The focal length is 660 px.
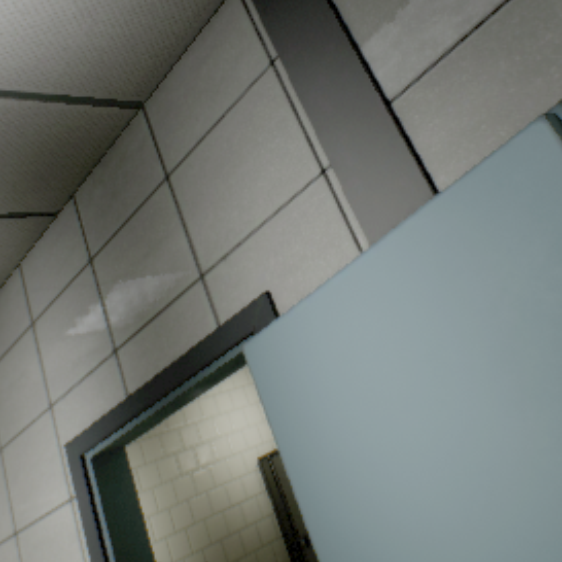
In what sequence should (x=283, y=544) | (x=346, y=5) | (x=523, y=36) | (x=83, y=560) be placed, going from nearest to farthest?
(x=523, y=36)
(x=346, y=5)
(x=83, y=560)
(x=283, y=544)

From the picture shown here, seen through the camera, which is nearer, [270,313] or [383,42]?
[383,42]

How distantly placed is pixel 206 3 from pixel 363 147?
970 millimetres

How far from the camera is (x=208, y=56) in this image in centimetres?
264

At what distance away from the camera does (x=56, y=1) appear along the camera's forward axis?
2.18 meters

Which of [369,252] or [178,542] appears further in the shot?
[178,542]

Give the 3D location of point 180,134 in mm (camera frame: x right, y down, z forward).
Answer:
(-442, -654, 2835)

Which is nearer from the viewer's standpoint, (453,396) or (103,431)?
(453,396)

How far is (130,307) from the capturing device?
325 centimetres

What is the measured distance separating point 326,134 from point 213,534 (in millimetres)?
6691

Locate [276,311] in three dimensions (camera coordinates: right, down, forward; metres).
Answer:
(-0.01, 0.09, 2.50)

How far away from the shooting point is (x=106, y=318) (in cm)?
343

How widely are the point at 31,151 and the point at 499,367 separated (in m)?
2.30

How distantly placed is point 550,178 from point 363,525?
47.7 inches

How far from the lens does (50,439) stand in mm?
3973

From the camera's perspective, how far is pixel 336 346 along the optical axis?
6.96ft

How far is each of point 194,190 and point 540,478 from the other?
1715 mm

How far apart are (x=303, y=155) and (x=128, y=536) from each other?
2257 millimetres

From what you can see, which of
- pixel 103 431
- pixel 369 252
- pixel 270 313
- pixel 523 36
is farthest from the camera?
pixel 103 431

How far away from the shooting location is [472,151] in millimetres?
1836

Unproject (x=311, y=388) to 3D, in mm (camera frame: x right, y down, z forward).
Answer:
(102, 317, 2246)

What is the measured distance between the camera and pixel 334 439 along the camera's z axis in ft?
7.21

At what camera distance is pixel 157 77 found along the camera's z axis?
2.83 meters
